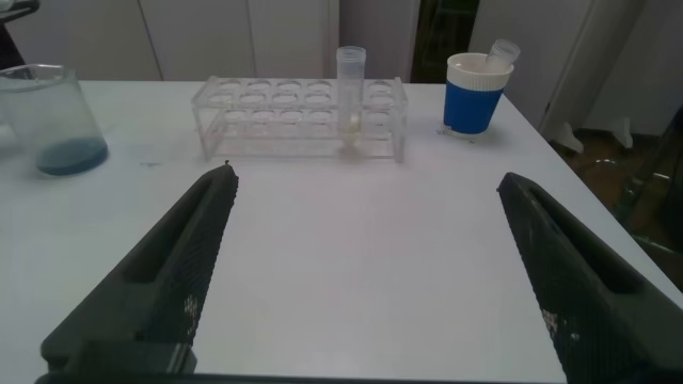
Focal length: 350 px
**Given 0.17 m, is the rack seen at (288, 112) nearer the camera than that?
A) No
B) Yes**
A

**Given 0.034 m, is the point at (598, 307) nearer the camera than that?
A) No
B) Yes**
A

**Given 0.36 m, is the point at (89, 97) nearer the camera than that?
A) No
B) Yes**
A

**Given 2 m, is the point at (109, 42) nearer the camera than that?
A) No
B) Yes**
B

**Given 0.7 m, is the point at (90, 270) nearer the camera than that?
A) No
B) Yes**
B

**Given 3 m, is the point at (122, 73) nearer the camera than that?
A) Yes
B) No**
A

